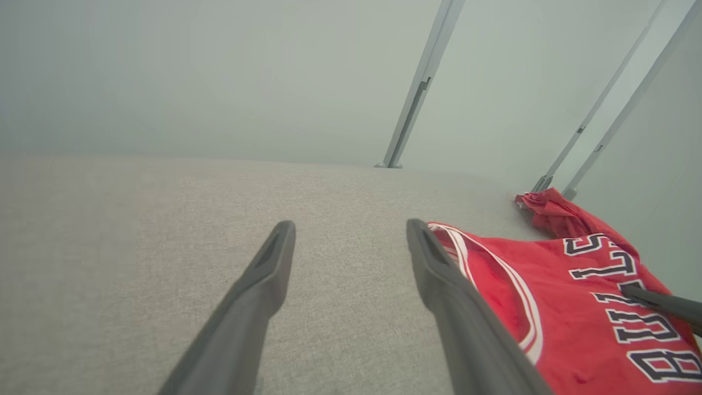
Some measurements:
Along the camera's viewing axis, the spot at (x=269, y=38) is 0.52 meters out.
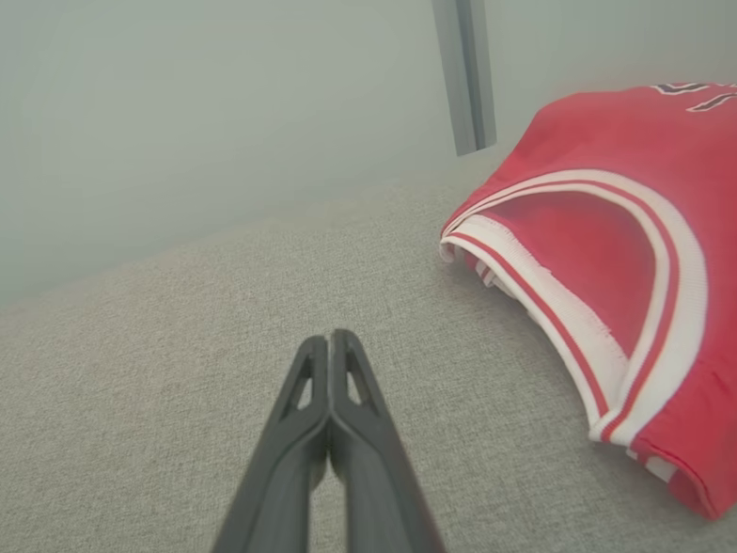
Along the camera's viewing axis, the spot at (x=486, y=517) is 0.17 meters out.
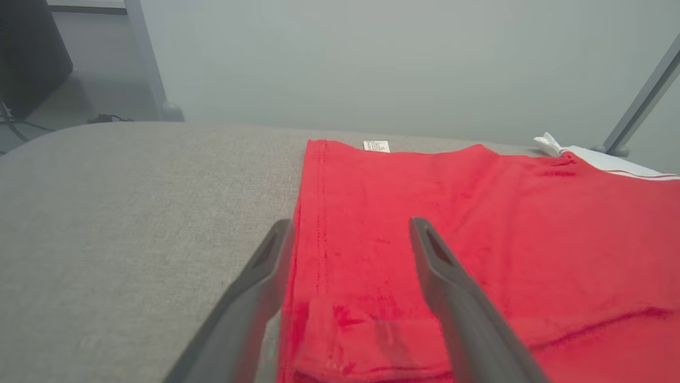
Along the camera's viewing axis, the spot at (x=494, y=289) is 0.16 meters out.
